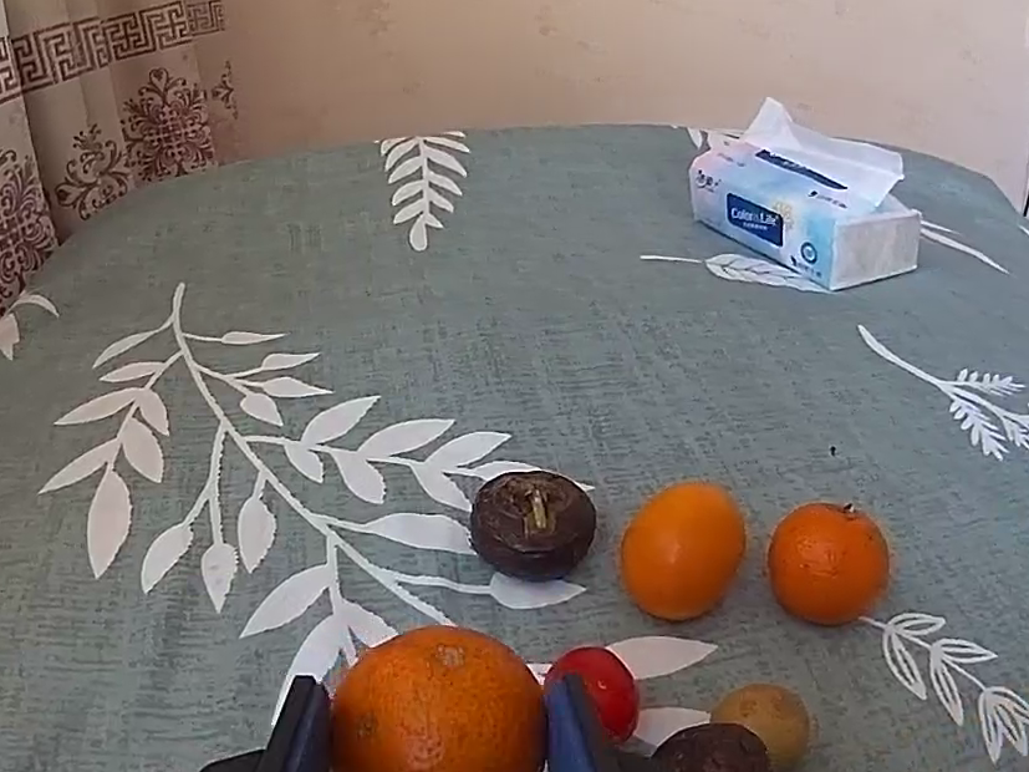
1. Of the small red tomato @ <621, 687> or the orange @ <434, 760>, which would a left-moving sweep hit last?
the orange
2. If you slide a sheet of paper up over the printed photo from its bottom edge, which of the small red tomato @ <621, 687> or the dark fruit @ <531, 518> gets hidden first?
the small red tomato
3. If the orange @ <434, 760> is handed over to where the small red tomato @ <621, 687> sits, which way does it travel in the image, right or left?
right
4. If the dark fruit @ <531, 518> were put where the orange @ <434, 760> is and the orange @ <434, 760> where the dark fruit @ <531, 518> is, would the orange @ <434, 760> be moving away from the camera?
yes
